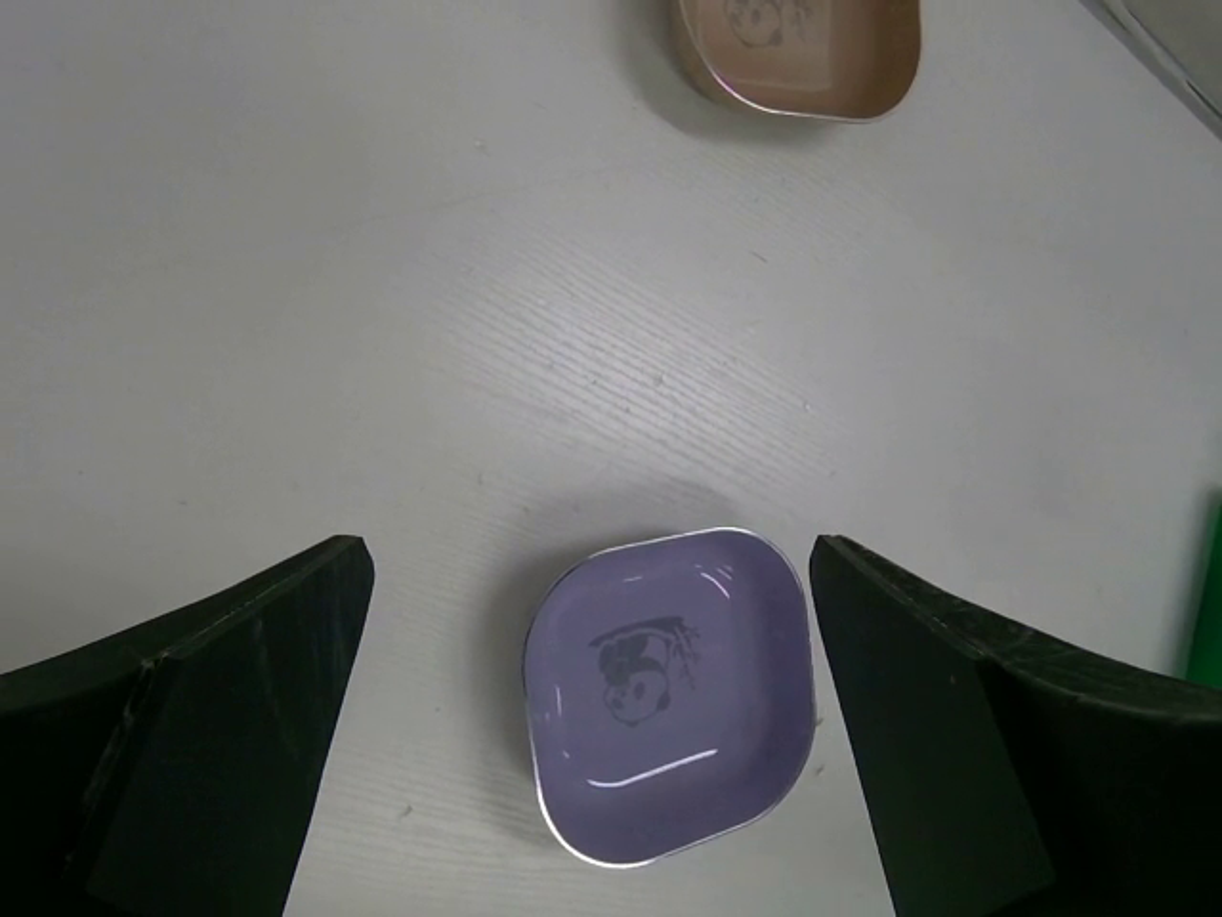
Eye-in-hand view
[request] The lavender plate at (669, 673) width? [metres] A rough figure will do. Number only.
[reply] 0.14
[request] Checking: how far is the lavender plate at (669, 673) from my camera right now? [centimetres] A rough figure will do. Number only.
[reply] 37
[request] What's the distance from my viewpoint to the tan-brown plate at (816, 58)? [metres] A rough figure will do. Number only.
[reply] 0.39
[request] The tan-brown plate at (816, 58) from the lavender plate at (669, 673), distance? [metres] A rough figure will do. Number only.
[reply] 0.33
